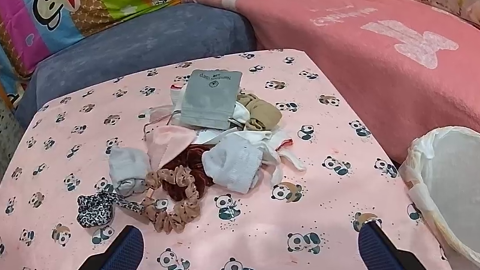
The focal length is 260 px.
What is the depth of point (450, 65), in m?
0.44
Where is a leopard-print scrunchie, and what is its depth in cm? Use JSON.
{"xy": [96, 210], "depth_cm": 27.1}
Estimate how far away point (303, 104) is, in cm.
42.1
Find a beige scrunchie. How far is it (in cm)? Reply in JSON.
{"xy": [173, 199], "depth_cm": 30.5}
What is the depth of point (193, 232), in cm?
27.5
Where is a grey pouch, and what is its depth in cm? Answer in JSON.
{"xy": [208, 98], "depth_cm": 35.5}
